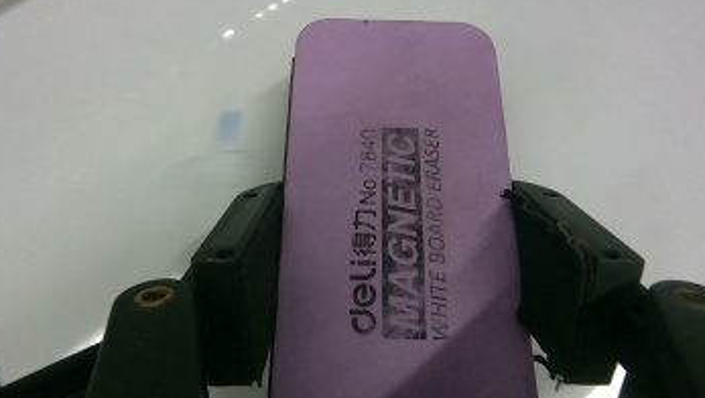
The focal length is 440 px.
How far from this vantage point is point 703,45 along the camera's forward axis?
0.146 m

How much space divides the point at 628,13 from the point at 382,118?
116 mm

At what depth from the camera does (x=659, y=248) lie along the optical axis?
0.399 feet

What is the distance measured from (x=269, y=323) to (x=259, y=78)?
0.293 ft

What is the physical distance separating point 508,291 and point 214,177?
8.8 cm

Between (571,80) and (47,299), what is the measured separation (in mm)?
168

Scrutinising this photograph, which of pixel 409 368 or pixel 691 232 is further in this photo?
pixel 691 232

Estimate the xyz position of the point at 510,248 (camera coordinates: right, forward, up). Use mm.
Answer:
(30, 85, -10)

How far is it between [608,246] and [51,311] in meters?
0.132

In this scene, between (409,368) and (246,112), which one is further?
(246,112)

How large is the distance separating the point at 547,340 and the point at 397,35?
70 mm

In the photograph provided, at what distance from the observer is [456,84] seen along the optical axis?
0.096m

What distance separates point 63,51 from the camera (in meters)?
0.147

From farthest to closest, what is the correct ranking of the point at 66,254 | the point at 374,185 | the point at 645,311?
1. the point at 66,254
2. the point at 374,185
3. the point at 645,311

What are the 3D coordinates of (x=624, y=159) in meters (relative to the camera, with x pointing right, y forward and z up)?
(0.082, 0.131, 0.012)

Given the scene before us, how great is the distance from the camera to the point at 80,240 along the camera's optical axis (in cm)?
12.4

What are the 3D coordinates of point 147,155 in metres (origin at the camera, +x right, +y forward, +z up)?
(-0.062, 0.133, 0.013)

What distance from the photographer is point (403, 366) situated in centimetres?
7.6

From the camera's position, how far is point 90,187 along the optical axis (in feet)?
0.424

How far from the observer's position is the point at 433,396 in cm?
7.5

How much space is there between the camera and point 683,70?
0.143 meters

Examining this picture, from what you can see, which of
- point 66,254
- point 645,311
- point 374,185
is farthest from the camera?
point 66,254
